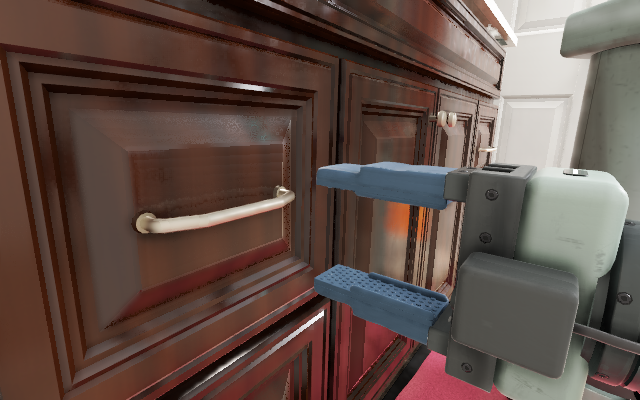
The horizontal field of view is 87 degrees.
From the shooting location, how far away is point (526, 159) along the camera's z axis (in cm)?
141.3

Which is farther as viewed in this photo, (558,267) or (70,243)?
(70,243)

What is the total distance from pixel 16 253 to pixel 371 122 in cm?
40.2

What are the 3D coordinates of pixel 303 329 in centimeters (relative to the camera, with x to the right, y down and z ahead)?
(-2.0, 15.3, 39.7)

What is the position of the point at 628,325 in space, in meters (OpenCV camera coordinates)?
(0.099, 0.040, 0.107)

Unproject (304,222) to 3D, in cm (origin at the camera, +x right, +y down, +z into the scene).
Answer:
(-1.7, 2.5, 37.7)

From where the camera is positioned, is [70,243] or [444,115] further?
[444,115]

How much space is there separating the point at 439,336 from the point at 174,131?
21.2cm

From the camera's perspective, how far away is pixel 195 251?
0.260m

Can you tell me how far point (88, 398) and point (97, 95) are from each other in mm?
189

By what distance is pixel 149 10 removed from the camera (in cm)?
20.6

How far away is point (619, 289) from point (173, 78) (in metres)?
0.255

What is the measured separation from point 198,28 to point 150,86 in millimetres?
54

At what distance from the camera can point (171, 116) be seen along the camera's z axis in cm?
23.8

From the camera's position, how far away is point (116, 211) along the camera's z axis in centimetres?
21.3

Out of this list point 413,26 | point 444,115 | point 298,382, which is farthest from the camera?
point 444,115

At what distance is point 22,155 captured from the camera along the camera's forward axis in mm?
170

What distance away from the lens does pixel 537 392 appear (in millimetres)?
133

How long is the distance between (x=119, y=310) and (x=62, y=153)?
0.108 meters

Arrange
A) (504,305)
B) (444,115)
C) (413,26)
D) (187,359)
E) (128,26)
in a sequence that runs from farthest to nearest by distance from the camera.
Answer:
(444,115)
(413,26)
(187,359)
(128,26)
(504,305)

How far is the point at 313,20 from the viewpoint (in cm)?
32.8

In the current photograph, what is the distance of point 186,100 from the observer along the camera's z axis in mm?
246
